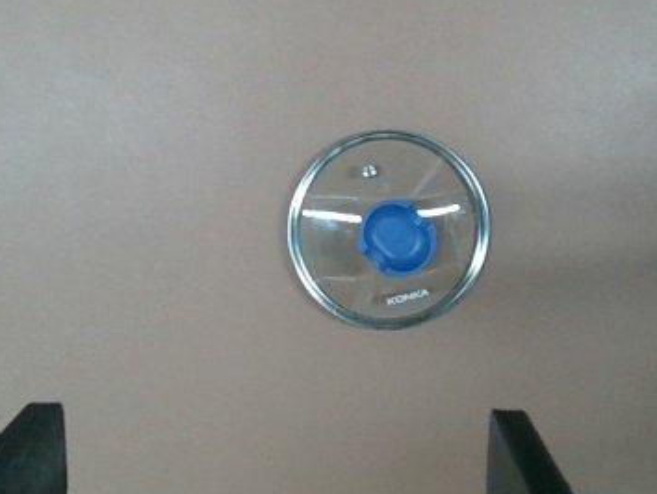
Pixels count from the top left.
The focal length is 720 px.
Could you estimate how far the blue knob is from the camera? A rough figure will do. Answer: Looks like 57 centimetres.
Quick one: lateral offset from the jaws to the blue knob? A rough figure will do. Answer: 7 centimetres to the right or so.
